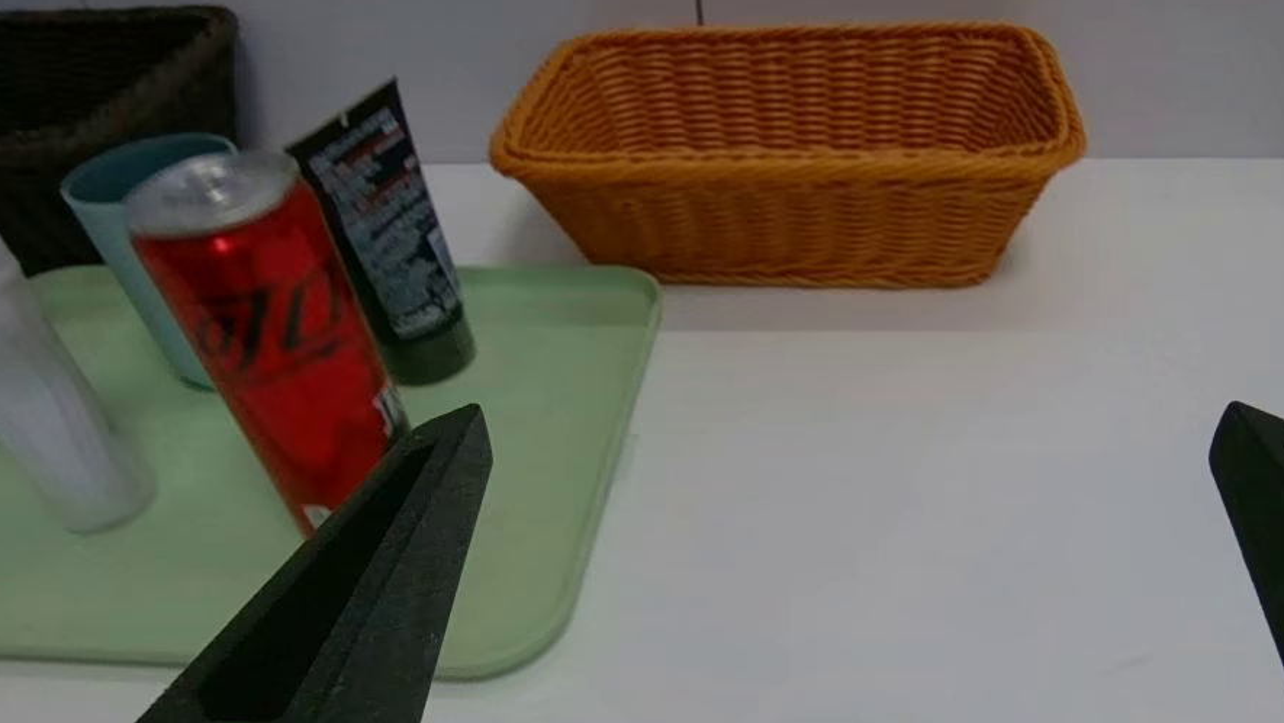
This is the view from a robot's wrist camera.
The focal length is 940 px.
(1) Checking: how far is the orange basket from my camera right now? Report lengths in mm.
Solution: Maybe 458 mm.
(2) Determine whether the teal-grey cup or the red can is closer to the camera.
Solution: The red can.
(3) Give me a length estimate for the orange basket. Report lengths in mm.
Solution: Around 277 mm, longest side.
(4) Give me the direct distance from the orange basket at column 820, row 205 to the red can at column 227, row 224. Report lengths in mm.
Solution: They're about 265 mm apart.
